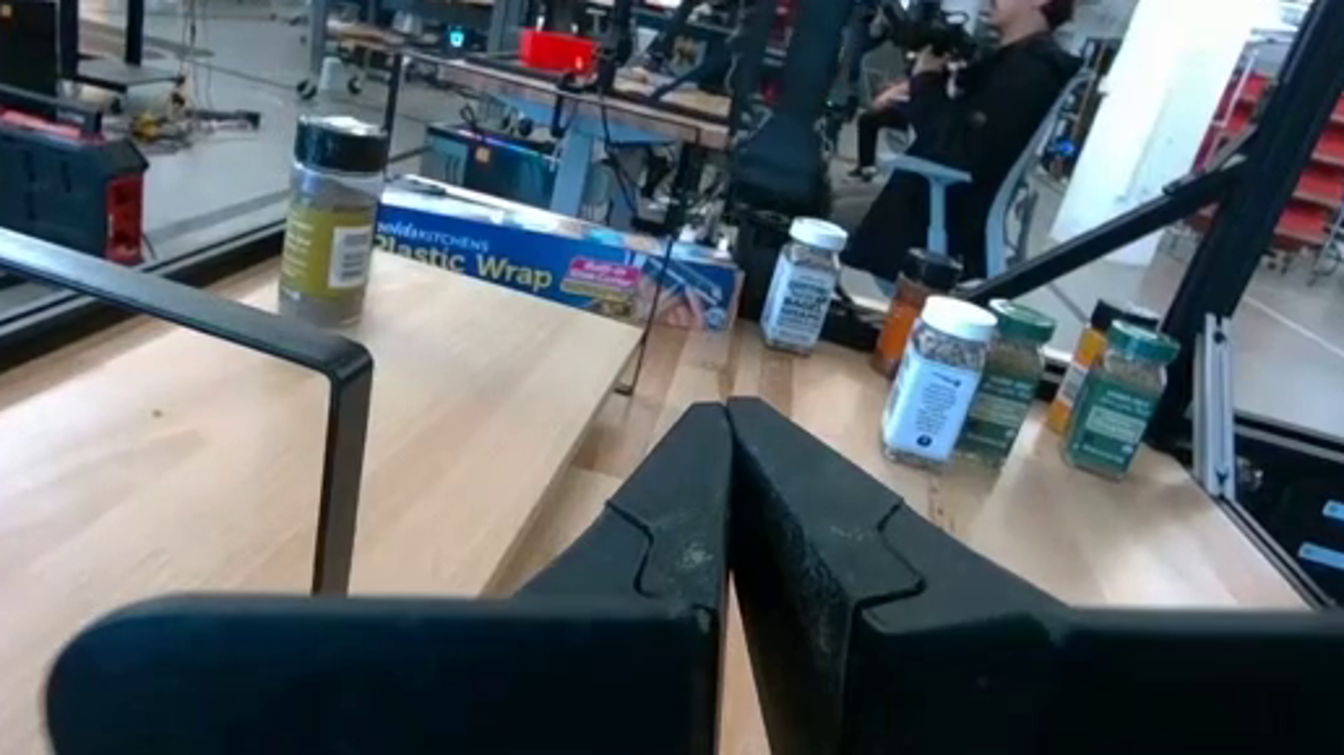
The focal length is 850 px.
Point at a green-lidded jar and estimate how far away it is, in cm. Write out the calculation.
Pixel: (1121, 389)
Endpoints: (1087, 469), (1149, 328)
Apparent size = √((1149 - 1087)² + (469 - 328)²) = 154 px
True size ≈ 11.1 cm
Depth = focal length · true size / apparent size = 850 · 11.1 / 154 = 61.3 cm
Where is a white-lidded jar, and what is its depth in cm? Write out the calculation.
Pixel: (941, 363)
Endpoints: (908, 462), (964, 302)
Apparent size = √((964 - 908)² + (462 - 302)²) = 170 px
True size ≈ 11.1 cm
Depth = focal length · true size / apparent size = 850 · 11.1 / 170 = 55.5 cm
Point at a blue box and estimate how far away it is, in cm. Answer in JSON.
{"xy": [571, 261], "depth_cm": 67.6}
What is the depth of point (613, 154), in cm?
227.4
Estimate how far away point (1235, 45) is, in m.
3.535
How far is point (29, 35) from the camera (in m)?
2.758
